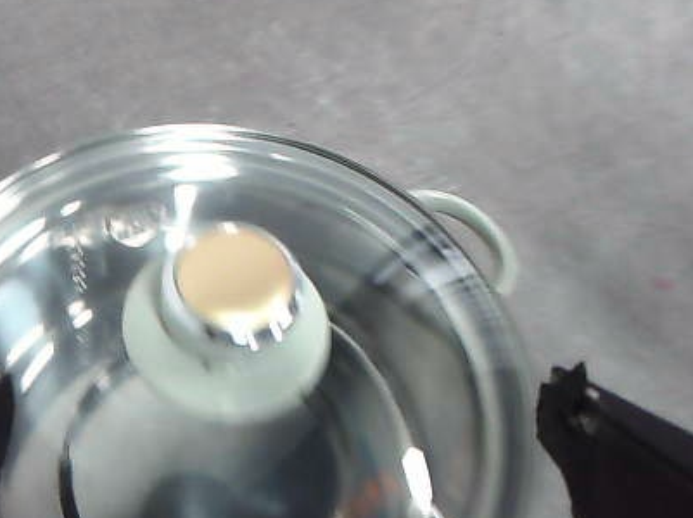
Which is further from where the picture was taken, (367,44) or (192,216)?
(367,44)

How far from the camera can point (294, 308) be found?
0.268m

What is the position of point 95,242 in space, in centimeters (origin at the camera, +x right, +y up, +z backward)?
(-10.8, 0.7, -33.1)

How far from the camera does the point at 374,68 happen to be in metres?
0.635

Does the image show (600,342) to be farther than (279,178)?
Yes

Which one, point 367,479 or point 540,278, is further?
point 540,278

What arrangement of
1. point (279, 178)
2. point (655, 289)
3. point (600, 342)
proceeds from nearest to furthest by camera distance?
1. point (279, 178)
2. point (600, 342)
3. point (655, 289)

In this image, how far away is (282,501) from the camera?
36.9cm

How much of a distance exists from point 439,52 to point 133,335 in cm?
46.8

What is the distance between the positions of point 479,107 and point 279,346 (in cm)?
41.3

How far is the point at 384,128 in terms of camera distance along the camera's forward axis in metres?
0.595

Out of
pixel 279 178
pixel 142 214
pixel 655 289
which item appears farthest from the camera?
pixel 655 289

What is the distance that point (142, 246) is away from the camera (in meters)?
0.344

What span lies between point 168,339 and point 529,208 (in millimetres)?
370

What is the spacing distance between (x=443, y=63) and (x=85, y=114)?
0.294 m

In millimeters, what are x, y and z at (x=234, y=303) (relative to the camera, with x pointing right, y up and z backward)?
(-36, -14, -252)

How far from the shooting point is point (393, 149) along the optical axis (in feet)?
1.911

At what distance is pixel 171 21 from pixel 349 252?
1.126ft

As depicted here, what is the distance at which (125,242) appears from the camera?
339 millimetres

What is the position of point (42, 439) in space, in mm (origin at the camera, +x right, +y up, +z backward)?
(-137, -82, -347)

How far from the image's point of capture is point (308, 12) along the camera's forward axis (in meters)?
0.662

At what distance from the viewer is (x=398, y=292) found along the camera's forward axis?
367mm
